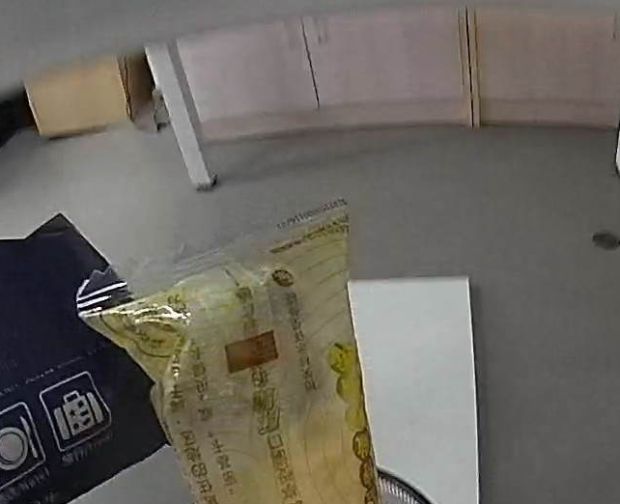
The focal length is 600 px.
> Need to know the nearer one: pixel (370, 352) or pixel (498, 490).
pixel (498, 490)
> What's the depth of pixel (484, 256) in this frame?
1099 millimeters
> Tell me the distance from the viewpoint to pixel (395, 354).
928 millimeters
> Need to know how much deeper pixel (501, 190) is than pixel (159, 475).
427 millimeters
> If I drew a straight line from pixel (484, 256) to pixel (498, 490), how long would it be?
495 millimeters
